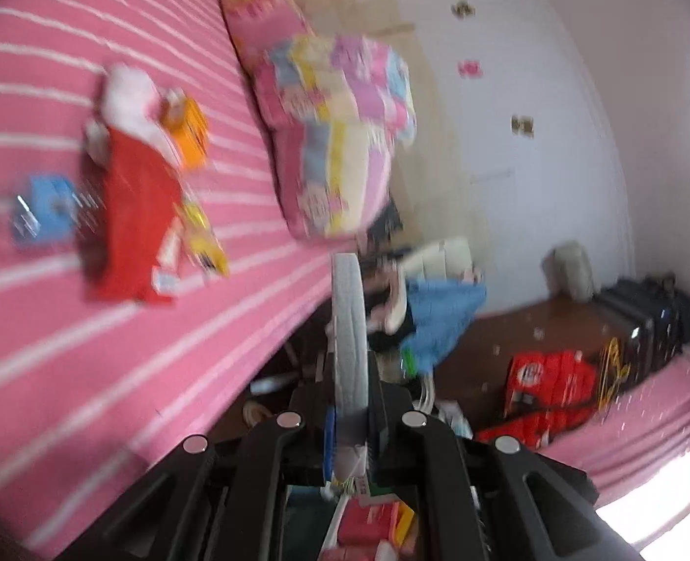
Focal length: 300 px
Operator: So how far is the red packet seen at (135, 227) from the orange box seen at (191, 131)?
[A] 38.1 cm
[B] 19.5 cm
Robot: B
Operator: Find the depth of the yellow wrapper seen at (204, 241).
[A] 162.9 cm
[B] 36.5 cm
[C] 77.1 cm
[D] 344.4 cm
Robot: B
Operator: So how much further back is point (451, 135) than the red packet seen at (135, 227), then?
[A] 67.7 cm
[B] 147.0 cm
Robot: B
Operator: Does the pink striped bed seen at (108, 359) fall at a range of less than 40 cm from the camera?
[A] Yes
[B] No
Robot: A
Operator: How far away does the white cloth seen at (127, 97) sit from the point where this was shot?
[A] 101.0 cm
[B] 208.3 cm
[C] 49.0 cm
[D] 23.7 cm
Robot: D
